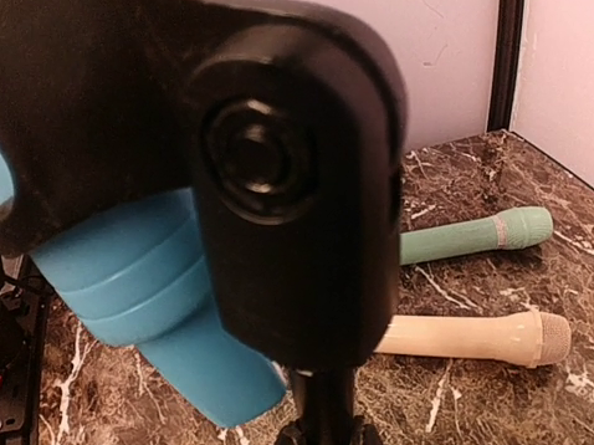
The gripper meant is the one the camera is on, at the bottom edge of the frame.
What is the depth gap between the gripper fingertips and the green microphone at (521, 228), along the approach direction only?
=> Around 0.308 metres.
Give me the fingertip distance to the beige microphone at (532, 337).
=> Around 0.264 metres.
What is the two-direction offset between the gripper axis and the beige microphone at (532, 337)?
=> Right: 0.160 metres / down: 0.121 metres.
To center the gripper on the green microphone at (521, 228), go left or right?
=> Right.
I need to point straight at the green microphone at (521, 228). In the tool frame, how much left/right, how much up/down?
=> Right: 0.200 metres / down: 0.091 metres.
